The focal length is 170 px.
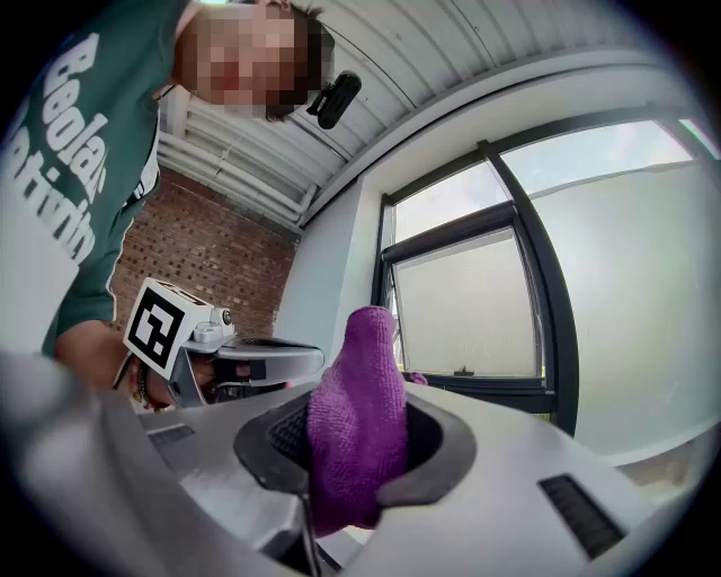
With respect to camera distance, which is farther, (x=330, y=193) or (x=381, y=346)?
(x=330, y=193)

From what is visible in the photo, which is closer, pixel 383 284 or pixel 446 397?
pixel 446 397

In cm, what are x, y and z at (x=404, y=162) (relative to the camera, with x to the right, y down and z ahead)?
(32.6, -95.4, 104.2)

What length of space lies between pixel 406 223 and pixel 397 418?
1.309 meters

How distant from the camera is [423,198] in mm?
1131

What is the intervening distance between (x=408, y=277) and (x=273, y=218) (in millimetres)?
1499

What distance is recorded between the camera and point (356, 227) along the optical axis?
1.022m

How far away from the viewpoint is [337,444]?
0.061 metres

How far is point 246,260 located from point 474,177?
76.61 inches

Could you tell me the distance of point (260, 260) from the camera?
150.3 cm

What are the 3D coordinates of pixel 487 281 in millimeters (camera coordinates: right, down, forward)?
(641, -63, 743)

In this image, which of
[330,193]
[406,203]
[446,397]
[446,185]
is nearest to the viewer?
[446,397]

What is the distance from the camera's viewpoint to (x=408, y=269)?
108.1cm

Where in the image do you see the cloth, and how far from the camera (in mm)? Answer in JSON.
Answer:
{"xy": [357, 434], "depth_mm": 64}

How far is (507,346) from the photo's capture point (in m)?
0.643

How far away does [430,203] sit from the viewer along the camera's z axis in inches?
42.12

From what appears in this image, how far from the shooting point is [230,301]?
1276 millimetres

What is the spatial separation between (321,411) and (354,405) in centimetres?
1.6
